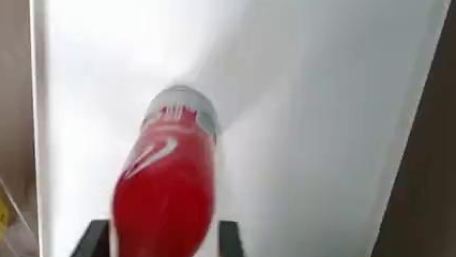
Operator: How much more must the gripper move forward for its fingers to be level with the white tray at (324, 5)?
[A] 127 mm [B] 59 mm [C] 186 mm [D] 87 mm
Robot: A
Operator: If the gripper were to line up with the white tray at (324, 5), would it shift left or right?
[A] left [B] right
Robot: B
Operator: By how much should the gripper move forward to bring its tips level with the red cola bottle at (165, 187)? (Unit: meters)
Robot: 0.018 m.
